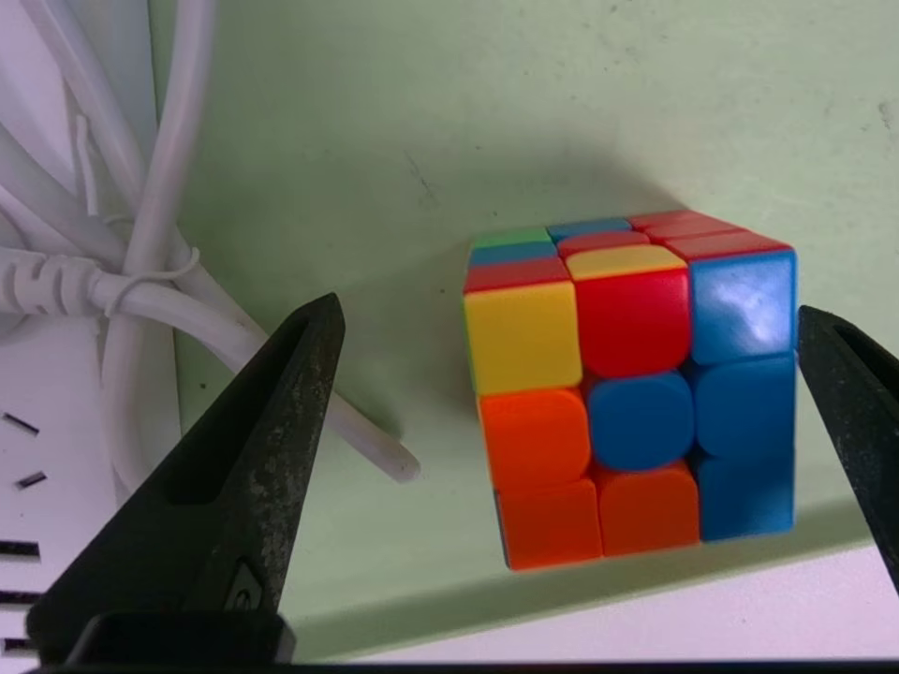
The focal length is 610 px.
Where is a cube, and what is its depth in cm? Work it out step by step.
Position in the image: (632, 393)
Edge pixels: (477, 404), (794, 366)
Span in the image = √((794 − 477)² + (404 − 366)²) = 319 px
Real span ≈ 5.5 cm
Depth = focal length × real span / span in the image = 610 × 5.5 / 319 = 10.5 cm
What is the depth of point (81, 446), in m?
0.128
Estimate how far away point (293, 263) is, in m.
0.148
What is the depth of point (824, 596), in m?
0.192
